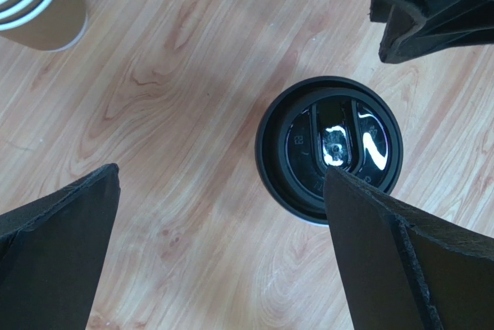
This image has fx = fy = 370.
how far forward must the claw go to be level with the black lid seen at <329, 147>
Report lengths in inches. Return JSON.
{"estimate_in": 1.8}
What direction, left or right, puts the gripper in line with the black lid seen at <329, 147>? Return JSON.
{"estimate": "right"}
